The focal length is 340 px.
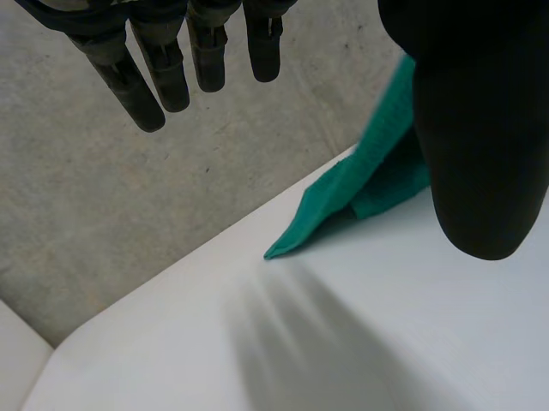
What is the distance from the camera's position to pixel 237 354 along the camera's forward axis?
264 mm

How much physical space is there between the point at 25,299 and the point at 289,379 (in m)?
0.490

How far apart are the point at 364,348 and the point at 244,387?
0.087 m

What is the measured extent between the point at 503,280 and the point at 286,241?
21.7cm

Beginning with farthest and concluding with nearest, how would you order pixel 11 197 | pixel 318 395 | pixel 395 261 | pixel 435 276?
1. pixel 11 197
2. pixel 395 261
3. pixel 435 276
4. pixel 318 395

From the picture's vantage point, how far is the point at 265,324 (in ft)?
0.910

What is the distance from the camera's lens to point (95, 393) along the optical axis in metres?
0.332

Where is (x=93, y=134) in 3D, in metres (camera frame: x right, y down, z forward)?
(-0.264, -0.107, 0.487)

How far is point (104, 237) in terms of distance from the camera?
52.3 centimetres

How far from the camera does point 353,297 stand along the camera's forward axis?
0.249 metres

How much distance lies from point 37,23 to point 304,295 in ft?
1.600

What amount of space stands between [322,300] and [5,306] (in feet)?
1.591

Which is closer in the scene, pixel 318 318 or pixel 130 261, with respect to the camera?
pixel 318 318

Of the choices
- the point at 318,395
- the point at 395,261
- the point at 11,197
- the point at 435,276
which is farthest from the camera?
the point at 11,197

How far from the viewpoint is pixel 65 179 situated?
0.490 meters

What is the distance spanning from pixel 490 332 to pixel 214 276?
0.312 metres

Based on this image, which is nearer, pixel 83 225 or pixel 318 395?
pixel 318 395

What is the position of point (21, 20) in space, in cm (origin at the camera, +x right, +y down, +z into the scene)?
(-32.9, -24.3, 43.3)

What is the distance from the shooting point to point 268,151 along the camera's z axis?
56.8 cm

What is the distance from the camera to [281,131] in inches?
22.33

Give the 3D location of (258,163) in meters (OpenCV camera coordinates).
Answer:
(-0.028, -0.076, 0.569)

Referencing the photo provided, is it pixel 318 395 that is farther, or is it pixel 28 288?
pixel 28 288

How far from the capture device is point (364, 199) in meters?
0.347
